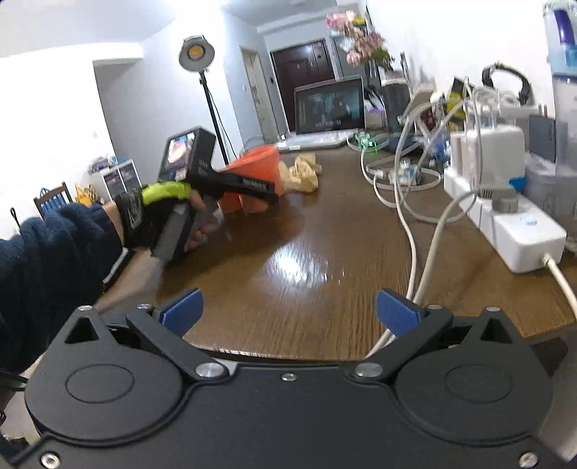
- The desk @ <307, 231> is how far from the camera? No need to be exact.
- ~35 centimetres
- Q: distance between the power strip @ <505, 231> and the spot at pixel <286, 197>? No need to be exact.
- ~36 centimetres
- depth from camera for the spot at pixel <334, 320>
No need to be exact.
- ~21 centimetres
